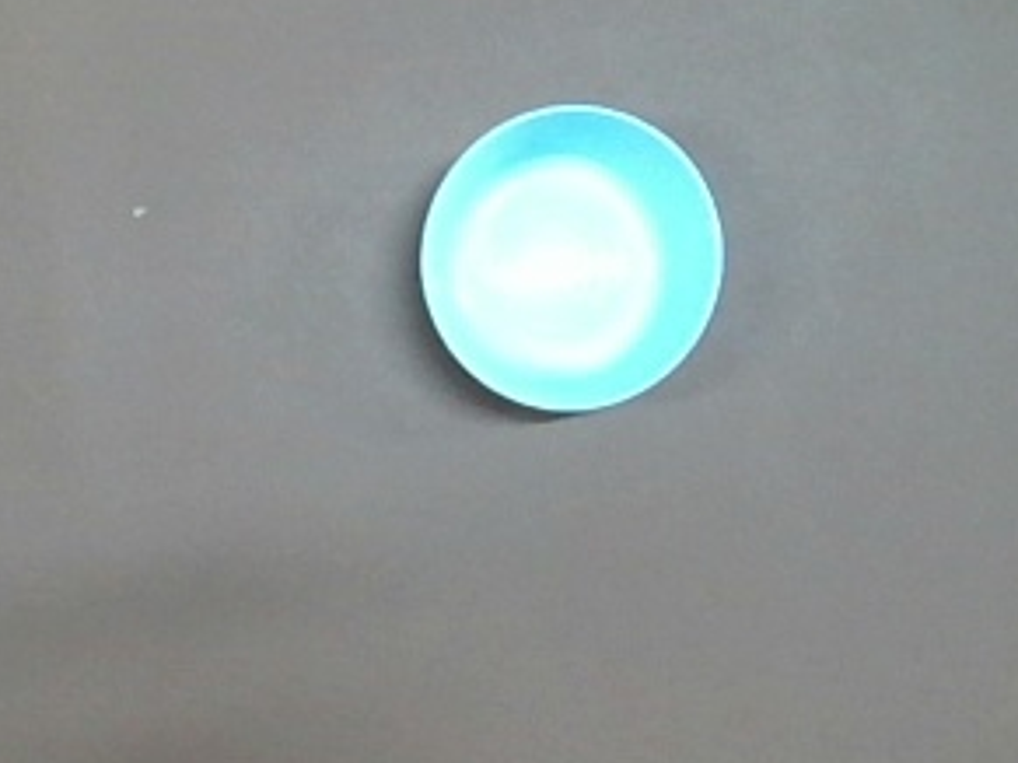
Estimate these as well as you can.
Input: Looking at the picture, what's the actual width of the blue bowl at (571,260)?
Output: 12.3 centimeters
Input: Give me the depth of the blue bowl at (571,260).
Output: 57.3 centimeters
